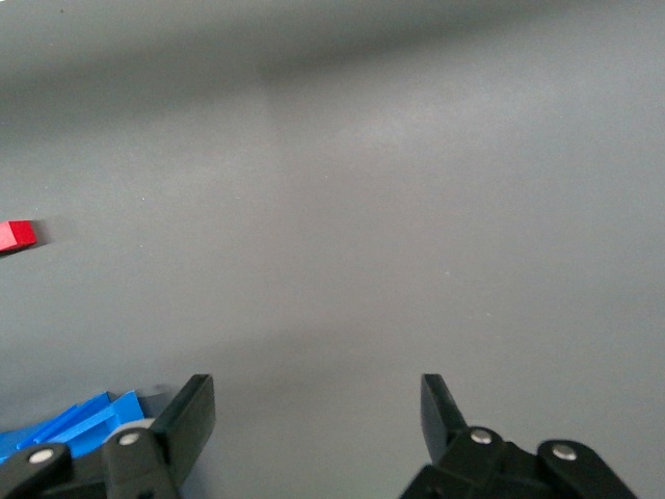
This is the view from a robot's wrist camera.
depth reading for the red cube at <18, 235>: 22.7 inches
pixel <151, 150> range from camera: 22.7 inches
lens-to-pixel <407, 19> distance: 21.2 inches
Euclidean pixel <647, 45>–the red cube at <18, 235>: 35.8 inches
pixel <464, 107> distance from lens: 21.7 inches
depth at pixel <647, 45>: 20.9 inches
